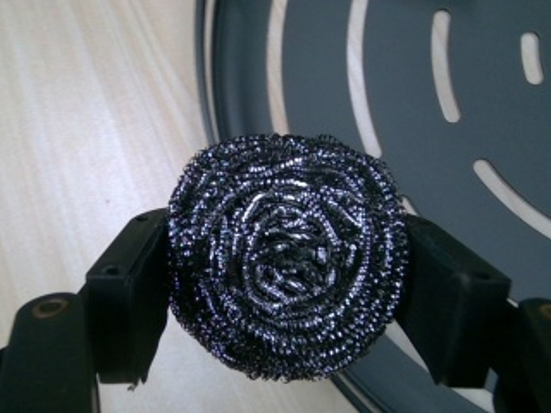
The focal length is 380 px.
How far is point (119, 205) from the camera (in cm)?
19.6
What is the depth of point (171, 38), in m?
0.20
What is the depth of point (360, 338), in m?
0.07
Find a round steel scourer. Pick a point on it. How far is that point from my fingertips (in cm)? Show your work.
Where the fingertips would meet: pixel (270, 228), depth: about 11.2 cm
Round steel scourer: pixel (288, 228), depth: about 6.8 cm
Forward = object depth - fingertip depth = 6.8 - 11.2 = -4.4 cm
Right of the fingertips: about 0.0 cm
Down from the fingertips: about -0.3 cm
Distance = sqrt(forward^2 + right^2 + down^2) = sqrt((-4.4)^2 + 0.0^2 + (-0.3)^2) = 4.4 cm
